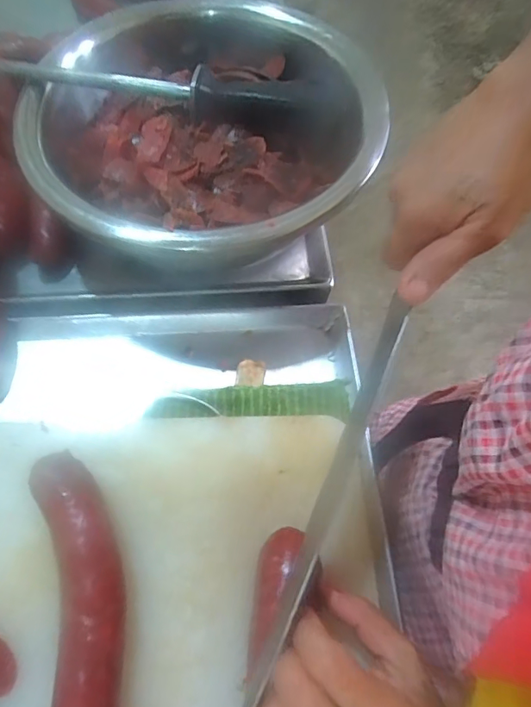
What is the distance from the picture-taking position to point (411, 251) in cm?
29.8

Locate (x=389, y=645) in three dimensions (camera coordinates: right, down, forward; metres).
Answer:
(0.066, 0.158, 0.275)

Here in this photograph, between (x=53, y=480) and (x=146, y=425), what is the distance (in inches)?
3.08

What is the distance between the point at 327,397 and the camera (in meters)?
0.397

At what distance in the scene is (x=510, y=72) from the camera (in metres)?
0.272

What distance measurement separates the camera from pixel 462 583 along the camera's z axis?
0.807 ft

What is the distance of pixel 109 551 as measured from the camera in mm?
298

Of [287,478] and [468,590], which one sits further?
[287,478]

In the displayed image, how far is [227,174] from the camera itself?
37.3 cm

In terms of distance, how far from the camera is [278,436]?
0.364 meters

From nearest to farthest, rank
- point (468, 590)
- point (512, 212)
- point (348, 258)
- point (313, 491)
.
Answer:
point (468, 590) < point (512, 212) < point (313, 491) < point (348, 258)

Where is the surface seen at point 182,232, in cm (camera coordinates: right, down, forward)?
(-5.6, -8.1, 32.0)

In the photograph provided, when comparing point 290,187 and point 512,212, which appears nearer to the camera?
point 512,212

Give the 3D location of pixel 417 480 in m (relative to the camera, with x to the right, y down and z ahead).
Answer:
(0.103, 0.087, 0.346)

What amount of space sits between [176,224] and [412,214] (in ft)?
0.488

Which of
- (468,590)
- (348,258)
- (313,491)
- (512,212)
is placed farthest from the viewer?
(348,258)

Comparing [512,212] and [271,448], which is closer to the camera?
[512,212]

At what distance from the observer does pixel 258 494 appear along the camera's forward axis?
0.348m

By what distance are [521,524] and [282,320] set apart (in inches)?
9.80

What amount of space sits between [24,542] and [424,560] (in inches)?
10.31

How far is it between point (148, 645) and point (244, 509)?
0.330 feet

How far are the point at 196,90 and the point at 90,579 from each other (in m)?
0.347

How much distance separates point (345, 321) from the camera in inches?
16.76
